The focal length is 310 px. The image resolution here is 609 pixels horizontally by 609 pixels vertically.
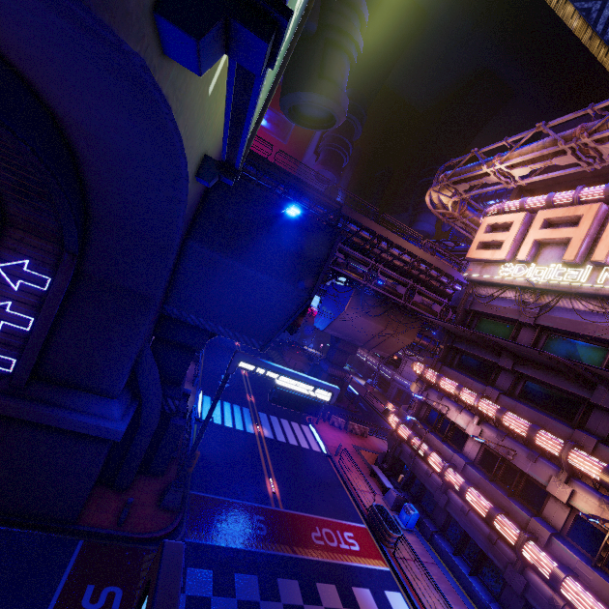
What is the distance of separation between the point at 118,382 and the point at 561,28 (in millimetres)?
93843

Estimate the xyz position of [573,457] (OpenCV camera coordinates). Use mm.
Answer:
(11919, 6796, 13705)

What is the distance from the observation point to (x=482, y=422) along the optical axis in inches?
740

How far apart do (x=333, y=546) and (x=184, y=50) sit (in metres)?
19.3

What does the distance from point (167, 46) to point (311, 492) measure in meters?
21.3

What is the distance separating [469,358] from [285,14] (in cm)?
2407

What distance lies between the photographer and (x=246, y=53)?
8.72 feet

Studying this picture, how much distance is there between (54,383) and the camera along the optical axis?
10338 millimetres

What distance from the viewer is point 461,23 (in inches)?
2262

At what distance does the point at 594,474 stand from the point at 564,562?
412 centimetres

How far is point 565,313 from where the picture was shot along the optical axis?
17.1m

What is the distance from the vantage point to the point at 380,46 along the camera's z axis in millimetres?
61508

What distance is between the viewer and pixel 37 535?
10170mm

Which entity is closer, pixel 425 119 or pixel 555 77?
pixel 555 77

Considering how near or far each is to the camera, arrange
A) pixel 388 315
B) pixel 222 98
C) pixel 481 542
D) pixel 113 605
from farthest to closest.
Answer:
pixel 388 315 → pixel 481 542 → pixel 113 605 → pixel 222 98

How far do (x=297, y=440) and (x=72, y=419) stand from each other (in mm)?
17667

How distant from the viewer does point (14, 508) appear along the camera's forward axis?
10.2 m

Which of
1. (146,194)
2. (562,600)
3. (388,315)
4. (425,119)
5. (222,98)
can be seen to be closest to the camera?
(222,98)

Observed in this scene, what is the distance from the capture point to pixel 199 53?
246 cm

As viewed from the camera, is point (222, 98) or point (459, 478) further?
point (459, 478)

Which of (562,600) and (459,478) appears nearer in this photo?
(562,600)

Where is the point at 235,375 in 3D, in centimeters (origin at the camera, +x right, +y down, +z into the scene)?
(-729, 749, 3252)

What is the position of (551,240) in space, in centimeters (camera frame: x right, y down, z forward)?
(1420, -369, 1781)
